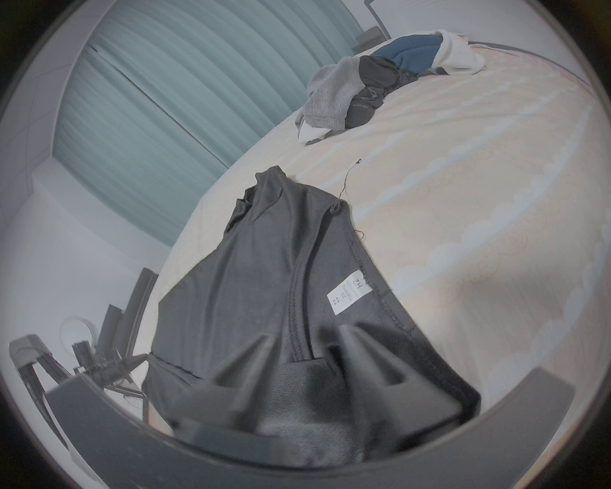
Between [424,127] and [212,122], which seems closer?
[424,127]

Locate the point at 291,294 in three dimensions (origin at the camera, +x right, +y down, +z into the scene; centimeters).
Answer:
(-1.2, 4.3, 13.8)

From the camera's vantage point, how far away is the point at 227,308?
191 millimetres

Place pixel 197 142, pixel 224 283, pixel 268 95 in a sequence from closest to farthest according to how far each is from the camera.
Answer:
pixel 224 283 → pixel 268 95 → pixel 197 142

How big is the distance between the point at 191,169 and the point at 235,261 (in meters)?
1.69

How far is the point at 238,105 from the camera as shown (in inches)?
40.81

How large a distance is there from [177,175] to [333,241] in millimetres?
1931

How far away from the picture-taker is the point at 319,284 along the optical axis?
0.13 meters

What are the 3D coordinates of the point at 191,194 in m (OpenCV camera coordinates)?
(-1.243, -0.553, 1.549)

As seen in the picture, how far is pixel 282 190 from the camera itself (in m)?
0.25

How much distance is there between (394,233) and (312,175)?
168mm

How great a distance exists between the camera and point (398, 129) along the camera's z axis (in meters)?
0.18

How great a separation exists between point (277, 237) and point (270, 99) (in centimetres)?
145.8

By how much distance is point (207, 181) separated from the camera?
148.3cm

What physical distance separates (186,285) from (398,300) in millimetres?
418

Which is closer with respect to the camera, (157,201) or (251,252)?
(251,252)

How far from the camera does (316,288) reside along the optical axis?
13.3 cm

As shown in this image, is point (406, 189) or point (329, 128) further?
point (329, 128)

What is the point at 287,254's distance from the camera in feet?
0.56

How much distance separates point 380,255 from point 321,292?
0.05 metres

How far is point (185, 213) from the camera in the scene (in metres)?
1.71

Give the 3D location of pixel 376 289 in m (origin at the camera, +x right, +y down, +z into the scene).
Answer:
(0.048, 0.030, 0.104)

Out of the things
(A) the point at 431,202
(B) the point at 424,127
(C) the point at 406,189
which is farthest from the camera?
(B) the point at 424,127
